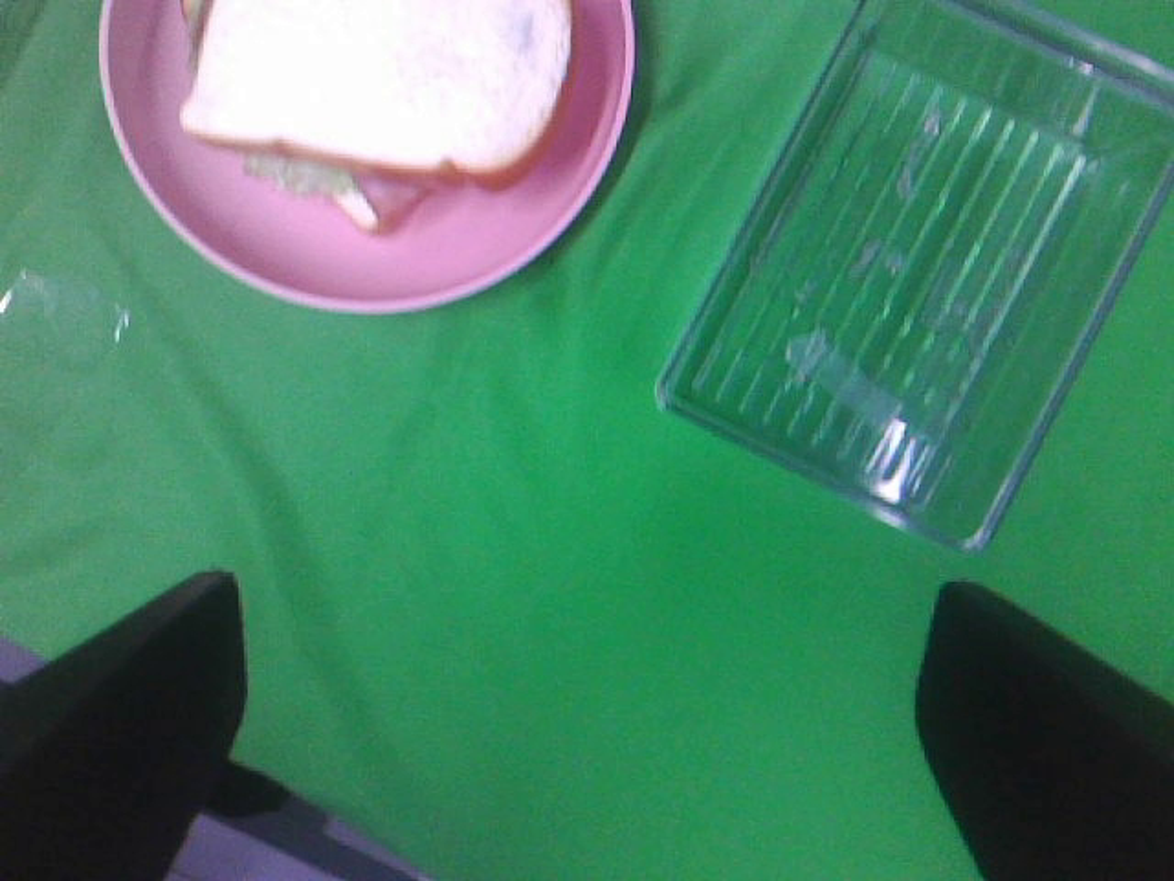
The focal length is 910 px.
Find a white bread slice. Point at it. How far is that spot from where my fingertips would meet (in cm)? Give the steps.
Where the fingertips would meet: pixel (588, 646), depth ~ 12.0 cm
White bread slice: pixel (364, 83), depth ~ 34.3 cm
Forward = object depth - fingertip depth = 34.3 - 12.0 = 22.3 cm
Right of the fingertips ~ -8.3 cm
Down from the fingertips ~ -15.2 cm
Total distance = sqrt(forward**2 + right**2 + down**2) = sqrt(22.3**2 + (-8.3)**2 + (-15.2)**2) = 28.2 cm
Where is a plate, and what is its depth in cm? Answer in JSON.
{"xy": [466, 237], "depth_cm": 38.0}
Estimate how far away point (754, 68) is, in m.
0.38
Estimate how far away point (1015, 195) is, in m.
0.38
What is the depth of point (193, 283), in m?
0.39
